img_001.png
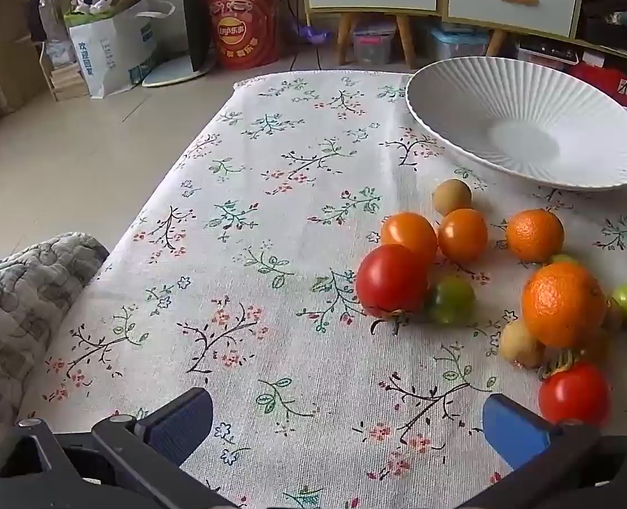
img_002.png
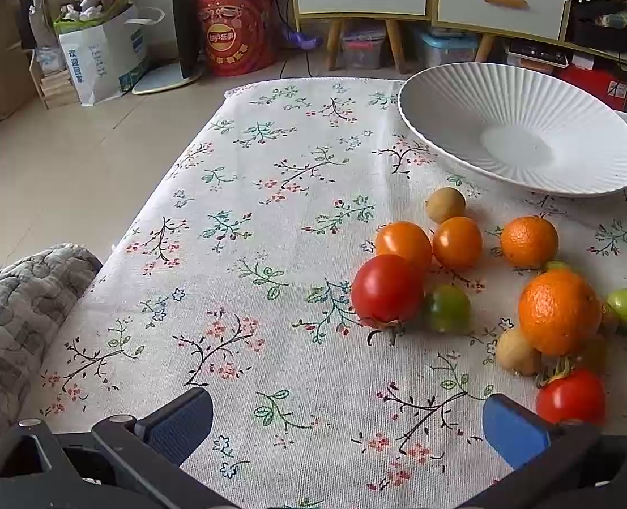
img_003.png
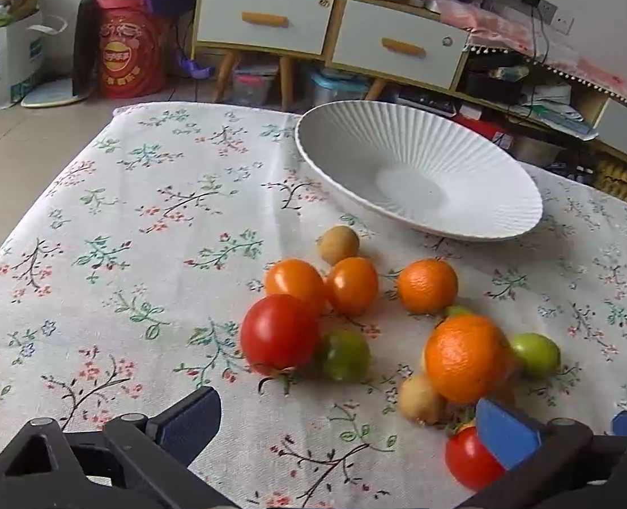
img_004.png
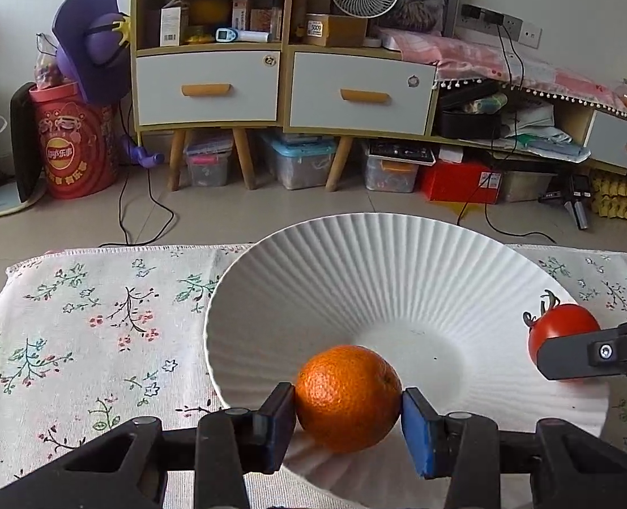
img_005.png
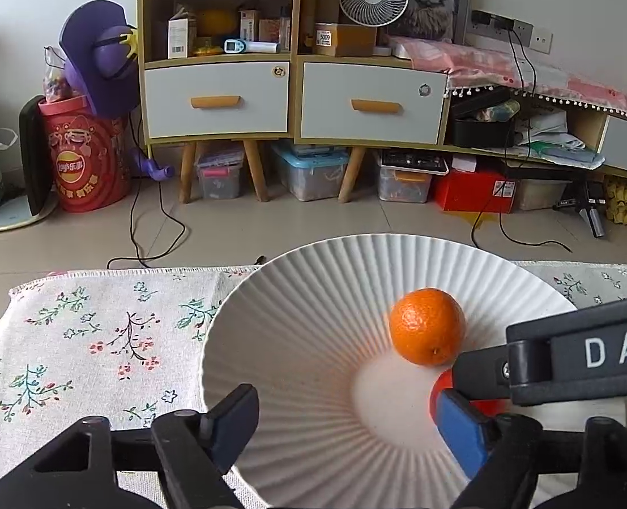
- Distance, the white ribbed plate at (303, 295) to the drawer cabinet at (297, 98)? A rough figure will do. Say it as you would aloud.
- eight hundred thirty-two millimetres
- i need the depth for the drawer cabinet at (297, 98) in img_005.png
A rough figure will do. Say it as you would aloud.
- nine hundred sixty-five millimetres
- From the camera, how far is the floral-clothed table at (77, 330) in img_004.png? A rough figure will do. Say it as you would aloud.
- two hundred thirty-five millimetres
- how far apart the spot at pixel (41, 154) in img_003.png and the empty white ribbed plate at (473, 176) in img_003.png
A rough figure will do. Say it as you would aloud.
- one thousand thirty millimetres
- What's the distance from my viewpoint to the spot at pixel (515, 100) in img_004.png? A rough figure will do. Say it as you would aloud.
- one thousand fifty-one millimetres
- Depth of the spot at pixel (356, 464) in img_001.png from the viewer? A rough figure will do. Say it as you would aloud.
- one hundred seventy-one millimetres
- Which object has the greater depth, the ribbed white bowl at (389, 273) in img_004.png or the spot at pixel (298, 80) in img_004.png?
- the spot at pixel (298, 80) in img_004.png
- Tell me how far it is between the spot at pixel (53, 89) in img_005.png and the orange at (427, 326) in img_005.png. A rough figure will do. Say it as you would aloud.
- one thousand two hundred twenty-seven millimetres
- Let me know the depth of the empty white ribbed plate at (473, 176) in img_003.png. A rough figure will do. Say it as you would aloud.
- three hundred fifty-nine millimetres
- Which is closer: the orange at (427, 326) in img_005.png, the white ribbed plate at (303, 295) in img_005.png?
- the orange
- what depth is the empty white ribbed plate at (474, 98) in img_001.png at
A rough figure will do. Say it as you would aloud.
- three hundred forty-one millimetres
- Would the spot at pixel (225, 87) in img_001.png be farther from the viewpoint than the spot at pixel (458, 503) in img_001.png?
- yes
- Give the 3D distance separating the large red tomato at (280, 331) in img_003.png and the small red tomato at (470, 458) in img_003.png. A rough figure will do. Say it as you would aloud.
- one hundred millimetres
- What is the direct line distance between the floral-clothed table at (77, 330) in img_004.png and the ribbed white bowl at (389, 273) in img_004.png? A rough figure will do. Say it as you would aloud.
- two hundred two millimetres
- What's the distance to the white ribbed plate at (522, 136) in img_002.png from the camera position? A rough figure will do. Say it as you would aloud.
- three hundred thirty millimetres
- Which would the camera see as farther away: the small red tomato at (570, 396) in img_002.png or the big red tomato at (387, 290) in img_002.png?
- the big red tomato
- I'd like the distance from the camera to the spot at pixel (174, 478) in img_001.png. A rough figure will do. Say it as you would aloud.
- sixty-eight millimetres
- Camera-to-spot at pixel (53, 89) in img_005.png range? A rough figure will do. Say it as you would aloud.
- nine hundred seventy millimetres
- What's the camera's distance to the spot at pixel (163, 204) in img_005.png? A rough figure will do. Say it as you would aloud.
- one thousand one hundred fourteen millimetres
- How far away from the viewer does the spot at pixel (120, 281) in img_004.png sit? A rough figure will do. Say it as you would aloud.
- two hundred seventy-six millimetres
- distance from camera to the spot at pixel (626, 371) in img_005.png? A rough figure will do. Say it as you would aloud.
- sixty millimetres
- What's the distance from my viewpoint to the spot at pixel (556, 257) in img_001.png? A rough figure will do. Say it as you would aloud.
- two hundred eleven millimetres
